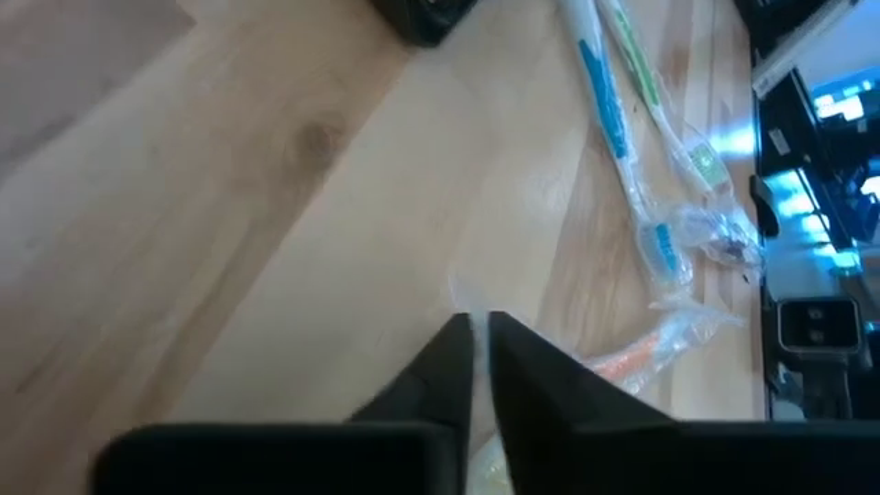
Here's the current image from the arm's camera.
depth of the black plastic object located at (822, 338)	29.6 centimeters
